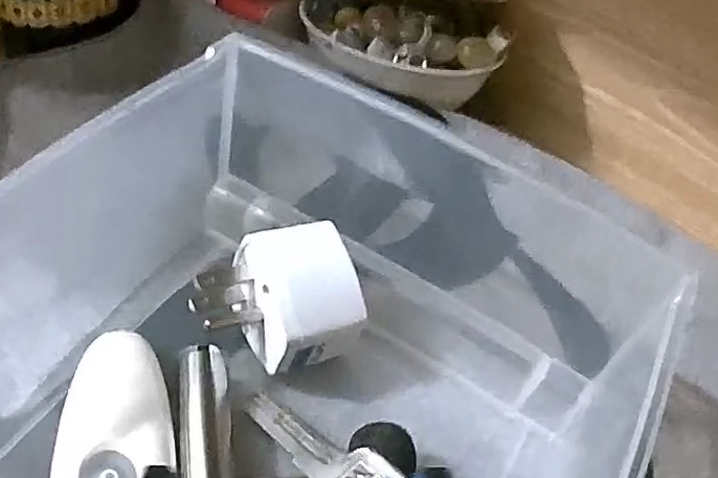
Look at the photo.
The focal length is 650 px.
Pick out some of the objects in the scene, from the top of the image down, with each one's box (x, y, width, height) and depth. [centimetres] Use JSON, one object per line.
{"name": "white bowl", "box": [299, 1, 208, 111], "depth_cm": 28.4}
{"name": "white power adapter", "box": [192, 221, 175, 154], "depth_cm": 18.4}

